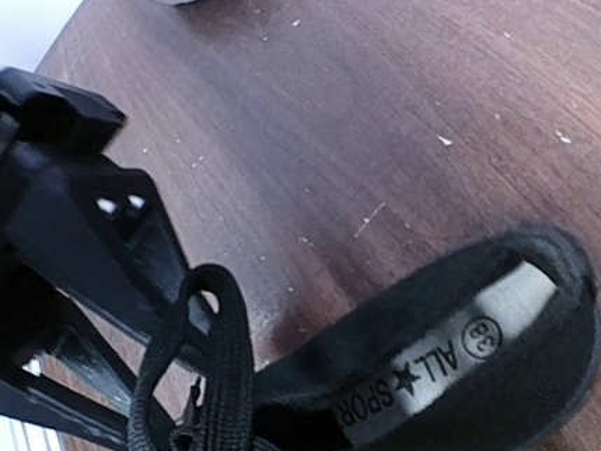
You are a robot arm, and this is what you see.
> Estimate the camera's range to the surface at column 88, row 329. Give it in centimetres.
approx. 14.9 cm
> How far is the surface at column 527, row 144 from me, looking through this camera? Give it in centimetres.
approx. 16.3 cm
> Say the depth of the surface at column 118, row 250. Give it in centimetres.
approx. 10.8 cm
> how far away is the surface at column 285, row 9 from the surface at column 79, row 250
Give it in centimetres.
approx. 21.3 cm
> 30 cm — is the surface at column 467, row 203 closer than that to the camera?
yes
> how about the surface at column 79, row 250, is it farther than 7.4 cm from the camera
yes
